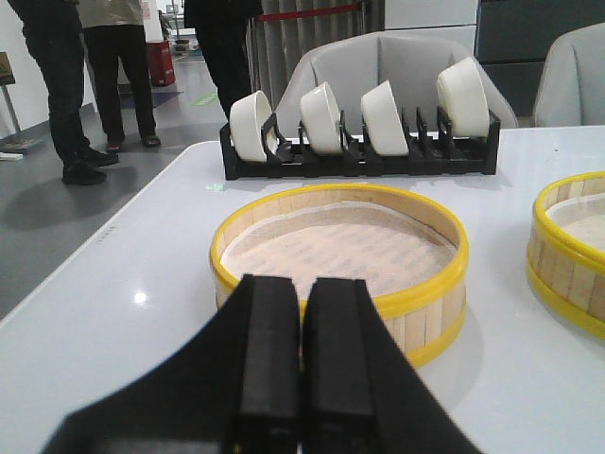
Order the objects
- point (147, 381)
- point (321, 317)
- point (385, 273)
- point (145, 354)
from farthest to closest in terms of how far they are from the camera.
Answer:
point (385, 273) > point (145, 354) > point (321, 317) > point (147, 381)

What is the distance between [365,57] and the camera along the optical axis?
3.344 ft

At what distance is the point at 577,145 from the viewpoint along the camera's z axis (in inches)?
30.01

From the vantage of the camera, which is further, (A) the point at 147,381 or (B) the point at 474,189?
(B) the point at 474,189

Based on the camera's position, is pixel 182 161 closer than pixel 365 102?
No

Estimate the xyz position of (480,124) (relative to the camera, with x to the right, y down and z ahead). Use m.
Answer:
(0.249, -0.114, 0.654)

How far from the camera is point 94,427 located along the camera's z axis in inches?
2.34

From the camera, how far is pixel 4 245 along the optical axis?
7.706ft

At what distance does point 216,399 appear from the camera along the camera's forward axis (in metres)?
0.069

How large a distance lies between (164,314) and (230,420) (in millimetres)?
388

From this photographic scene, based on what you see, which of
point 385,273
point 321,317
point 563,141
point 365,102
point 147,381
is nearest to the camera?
point 147,381

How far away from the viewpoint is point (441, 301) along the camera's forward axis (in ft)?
1.092

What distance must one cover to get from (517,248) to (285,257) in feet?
0.801

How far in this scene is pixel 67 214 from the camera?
2.645 meters

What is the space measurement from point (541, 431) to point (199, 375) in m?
0.294

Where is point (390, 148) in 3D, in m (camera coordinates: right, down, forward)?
(0.129, -0.083, 0.680)

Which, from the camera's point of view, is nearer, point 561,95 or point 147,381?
point 147,381

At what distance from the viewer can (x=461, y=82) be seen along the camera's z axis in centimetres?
64.6

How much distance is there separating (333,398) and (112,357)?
0.357 metres

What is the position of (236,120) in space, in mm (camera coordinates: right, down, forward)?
(-100, -128, 698)

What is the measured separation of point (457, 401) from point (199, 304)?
0.240 m

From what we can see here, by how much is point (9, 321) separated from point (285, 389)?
0.453 m

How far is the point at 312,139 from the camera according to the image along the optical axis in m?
0.703
